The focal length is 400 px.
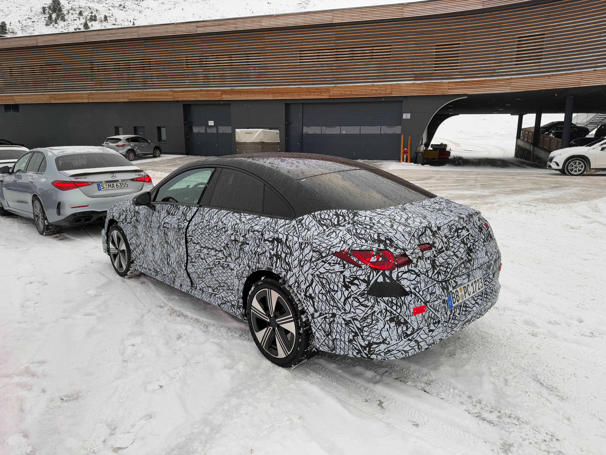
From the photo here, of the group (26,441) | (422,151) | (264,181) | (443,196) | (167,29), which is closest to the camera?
(26,441)

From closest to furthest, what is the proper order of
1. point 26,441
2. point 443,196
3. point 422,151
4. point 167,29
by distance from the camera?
point 26,441
point 443,196
point 422,151
point 167,29

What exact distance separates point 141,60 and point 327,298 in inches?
1173

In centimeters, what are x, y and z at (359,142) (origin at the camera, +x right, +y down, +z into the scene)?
(342, -514, 2445)

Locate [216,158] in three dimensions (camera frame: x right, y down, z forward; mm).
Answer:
(-816, -646, 3801)

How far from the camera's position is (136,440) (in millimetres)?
2357

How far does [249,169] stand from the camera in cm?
340

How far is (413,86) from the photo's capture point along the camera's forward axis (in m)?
22.2

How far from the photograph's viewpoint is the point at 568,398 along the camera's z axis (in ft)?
8.76

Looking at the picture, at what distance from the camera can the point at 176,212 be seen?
13.0 ft

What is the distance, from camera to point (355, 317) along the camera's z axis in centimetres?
251

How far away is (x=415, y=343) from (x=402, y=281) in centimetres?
42

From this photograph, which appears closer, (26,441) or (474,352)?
(26,441)

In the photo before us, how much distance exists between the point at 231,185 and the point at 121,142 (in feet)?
77.7

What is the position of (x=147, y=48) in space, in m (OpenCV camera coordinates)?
(-10.47, -12.03, 27.22)

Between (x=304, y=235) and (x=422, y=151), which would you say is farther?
(x=422, y=151)

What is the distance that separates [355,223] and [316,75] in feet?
76.1

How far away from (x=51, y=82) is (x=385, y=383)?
35.3 m

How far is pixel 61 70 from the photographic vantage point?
2950 centimetres

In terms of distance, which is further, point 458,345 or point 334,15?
point 334,15

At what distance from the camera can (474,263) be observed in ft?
9.27

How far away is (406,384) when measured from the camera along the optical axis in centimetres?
287

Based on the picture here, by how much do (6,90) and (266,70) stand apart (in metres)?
21.8
